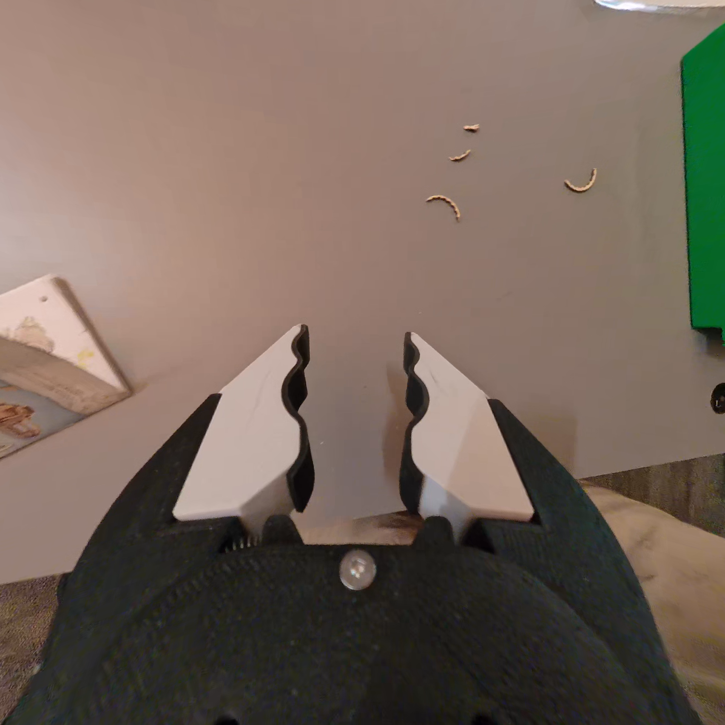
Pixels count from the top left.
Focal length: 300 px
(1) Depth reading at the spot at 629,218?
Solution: 29.6 centimeters
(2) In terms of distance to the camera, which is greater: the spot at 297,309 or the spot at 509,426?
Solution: The spot at 297,309
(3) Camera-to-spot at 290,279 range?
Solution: 22.9 centimeters
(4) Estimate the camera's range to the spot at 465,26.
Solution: 24.7 centimeters
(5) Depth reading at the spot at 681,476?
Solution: 131.3 centimeters
